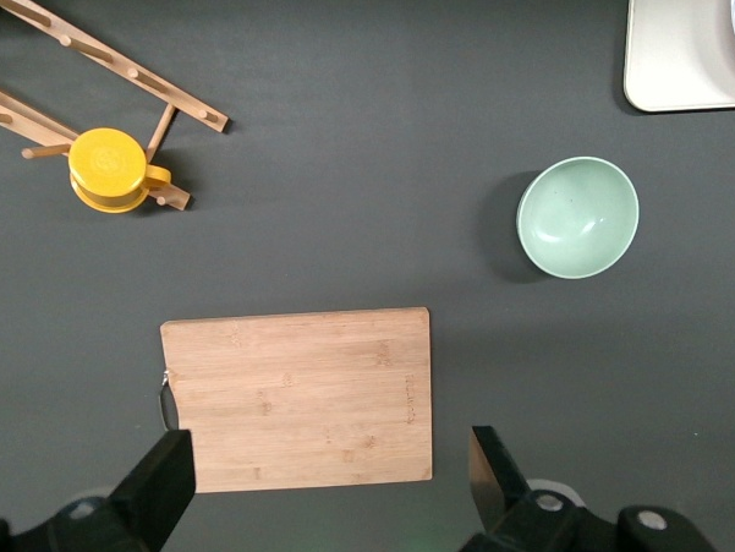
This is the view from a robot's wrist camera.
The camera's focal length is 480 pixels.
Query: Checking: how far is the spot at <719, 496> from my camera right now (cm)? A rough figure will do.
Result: 66cm
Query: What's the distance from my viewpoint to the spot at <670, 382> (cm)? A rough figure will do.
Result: 63cm
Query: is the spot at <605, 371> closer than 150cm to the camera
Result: Yes
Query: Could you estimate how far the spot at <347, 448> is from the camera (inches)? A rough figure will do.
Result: 24in
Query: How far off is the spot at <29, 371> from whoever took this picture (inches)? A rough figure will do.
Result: 24in
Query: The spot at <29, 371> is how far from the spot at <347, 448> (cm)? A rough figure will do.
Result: 42cm
